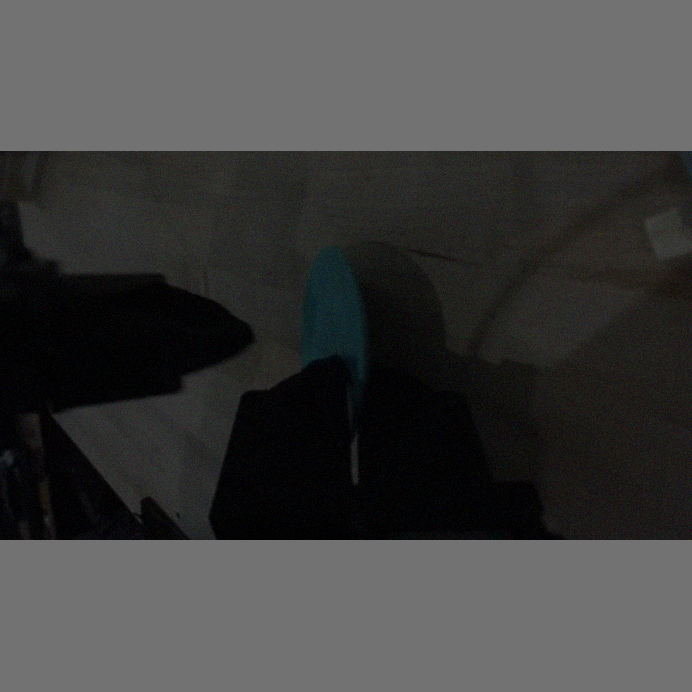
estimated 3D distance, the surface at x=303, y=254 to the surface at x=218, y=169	111 mm
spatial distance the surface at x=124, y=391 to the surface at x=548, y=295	202 mm
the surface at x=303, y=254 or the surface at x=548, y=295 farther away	the surface at x=303, y=254
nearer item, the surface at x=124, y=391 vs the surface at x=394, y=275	the surface at x=124, y=391
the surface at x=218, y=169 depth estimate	306 mm
